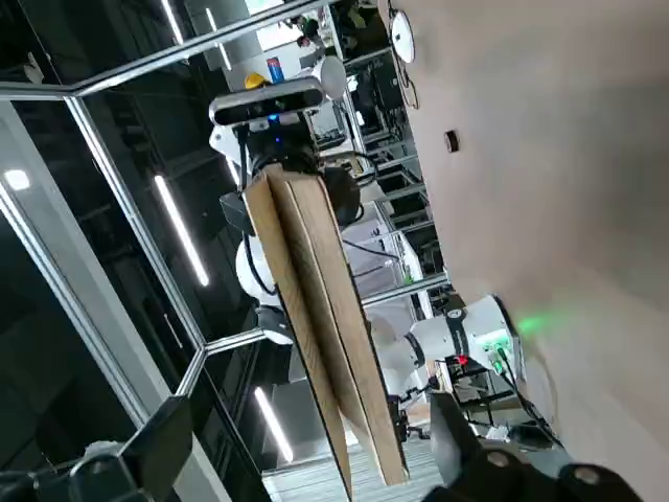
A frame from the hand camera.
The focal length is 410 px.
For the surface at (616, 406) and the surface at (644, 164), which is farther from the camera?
The surface at (616, 406).
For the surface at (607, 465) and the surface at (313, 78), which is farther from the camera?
The surface at (607, 465).
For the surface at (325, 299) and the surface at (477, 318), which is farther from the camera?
The surface at (477, 318).
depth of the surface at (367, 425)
I'd estimate 28.7 centimetres.
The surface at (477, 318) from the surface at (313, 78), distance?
~82.6 centimetres
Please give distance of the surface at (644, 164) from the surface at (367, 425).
38.3 centimetres or so.
